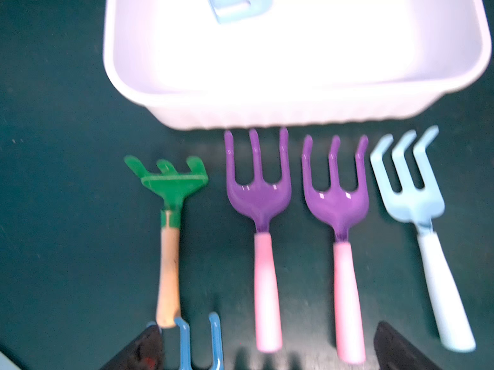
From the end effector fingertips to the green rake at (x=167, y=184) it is 18.2 cm.
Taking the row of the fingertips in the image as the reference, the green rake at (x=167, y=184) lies above it.
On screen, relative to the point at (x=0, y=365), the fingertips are higher.
